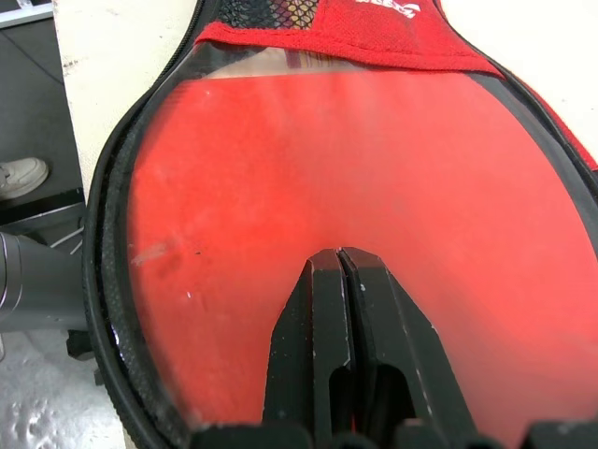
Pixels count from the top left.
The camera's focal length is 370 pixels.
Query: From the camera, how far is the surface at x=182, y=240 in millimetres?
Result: around 104 millimeters
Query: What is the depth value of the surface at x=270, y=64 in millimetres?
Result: around 138 millimeters
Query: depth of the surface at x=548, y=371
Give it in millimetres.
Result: around 101 millimeters
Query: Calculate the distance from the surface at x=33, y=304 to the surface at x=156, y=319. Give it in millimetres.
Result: around 387 millimeters
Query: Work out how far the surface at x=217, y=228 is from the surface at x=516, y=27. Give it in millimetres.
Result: around 194 millimeters
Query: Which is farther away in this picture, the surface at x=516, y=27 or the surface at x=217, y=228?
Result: the surface at x=516, y=27
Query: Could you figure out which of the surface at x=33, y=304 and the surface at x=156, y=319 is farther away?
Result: the surface at x=33, y=304
